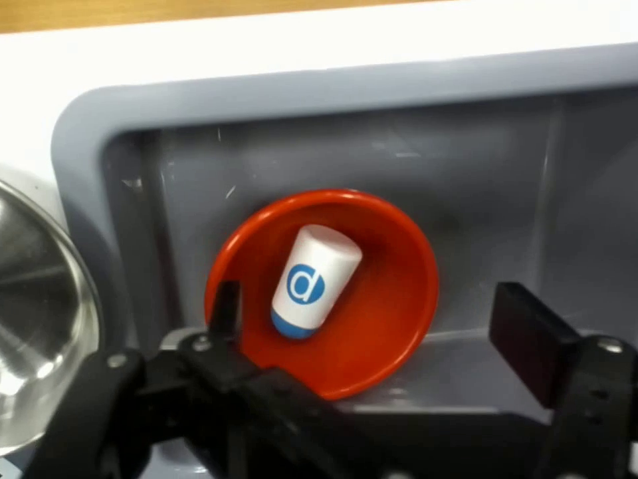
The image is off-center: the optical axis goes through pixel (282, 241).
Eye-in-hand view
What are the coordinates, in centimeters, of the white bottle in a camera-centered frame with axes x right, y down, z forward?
(2.1, 0.7, 22.1)
